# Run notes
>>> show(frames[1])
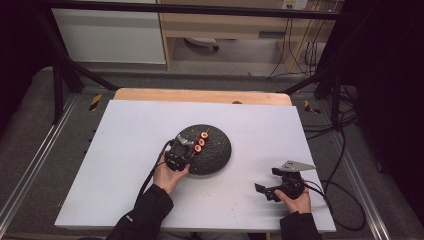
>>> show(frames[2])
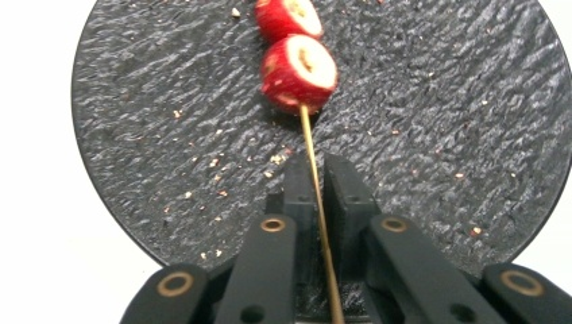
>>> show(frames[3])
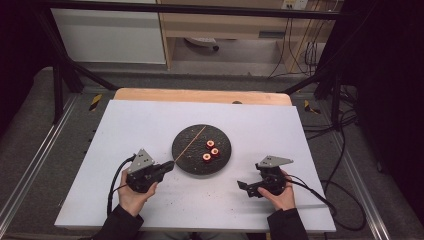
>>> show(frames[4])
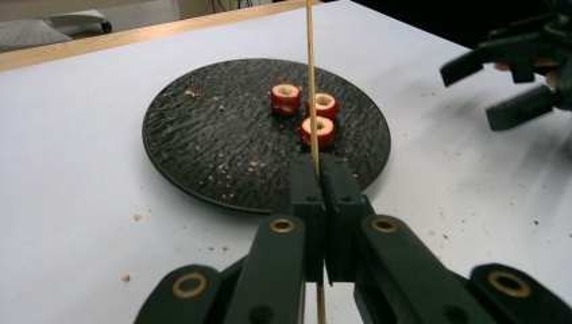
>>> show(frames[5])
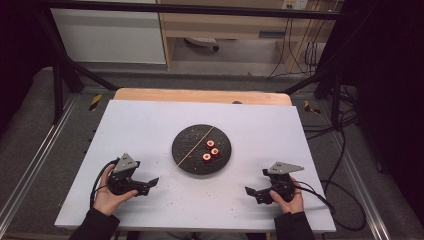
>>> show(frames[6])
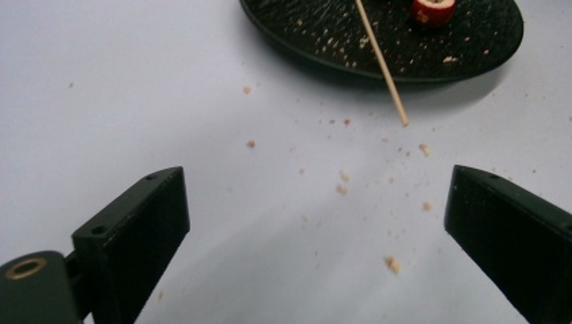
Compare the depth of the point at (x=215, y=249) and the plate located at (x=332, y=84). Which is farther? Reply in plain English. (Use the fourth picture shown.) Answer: Between the point at (x=215, y=249) and the plate located at (x=332, y=84), the object deeper in the scene is the plate located at (x=332, y=84).
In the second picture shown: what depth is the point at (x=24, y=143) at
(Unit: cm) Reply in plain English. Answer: The distance between the lens and the point at (x=24, y=143) is 13.1 cm.
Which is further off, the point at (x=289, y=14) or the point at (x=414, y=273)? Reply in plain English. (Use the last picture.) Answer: Between the point at (x=289, y=14) and the point at (x=414, y=273), the more distant from the lens is the point at (x=289, y=14).
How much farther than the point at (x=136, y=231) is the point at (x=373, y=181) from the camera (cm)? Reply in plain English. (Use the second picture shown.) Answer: The depth gap between the point at (x=136, y=231) and the farther point at (x=373, y=181) is 2.0 cm.
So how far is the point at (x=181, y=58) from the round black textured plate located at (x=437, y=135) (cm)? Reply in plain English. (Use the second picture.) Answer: The straight-line distance between the point at (x=181, y=58) and the round black textured plate located at (x=437, y=135) is 11.8 cm.
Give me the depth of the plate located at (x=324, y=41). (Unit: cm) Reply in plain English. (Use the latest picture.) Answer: The camera is separated from the plate located at (x=324, y=41) by 19.3 cm.
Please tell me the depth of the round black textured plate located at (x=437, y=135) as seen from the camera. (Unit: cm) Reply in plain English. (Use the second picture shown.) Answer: The round black textured plate located at (x=437, y=135) sits 12.5 cm from the camera.
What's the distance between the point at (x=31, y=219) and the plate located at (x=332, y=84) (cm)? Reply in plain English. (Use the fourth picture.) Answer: Measured in 3D, the distance from the point at (x=31, y=219) to the plate located at (x=332, y=84) is 27.3 cm.
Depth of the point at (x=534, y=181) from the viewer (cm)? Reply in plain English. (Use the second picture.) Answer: In camera coordinates, the point at (x=534, y=181) has a depth of 11.1 cm.
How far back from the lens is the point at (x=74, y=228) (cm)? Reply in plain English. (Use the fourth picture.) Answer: The depth of the point at (x=74, y=228) is 18.8 cm.
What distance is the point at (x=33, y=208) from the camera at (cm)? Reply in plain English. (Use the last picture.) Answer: The point at (x=33, y=208) appears at a camera distance of 13.5 cm.
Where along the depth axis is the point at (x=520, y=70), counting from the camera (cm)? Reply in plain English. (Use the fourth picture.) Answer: The z-distance from the camera to the point at (x=520, y=70) is 26.9 cm.
